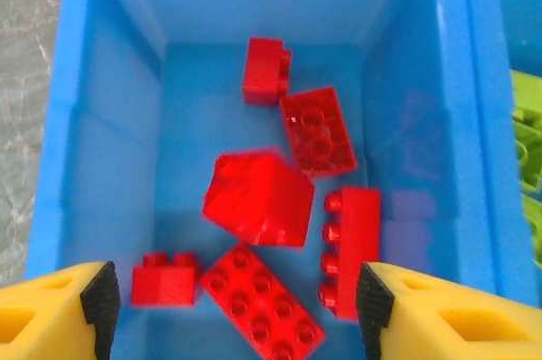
TCP proximity winner the red plastic block located at (256, 303) vs the green brick located at (535, 145)	The red plastic block
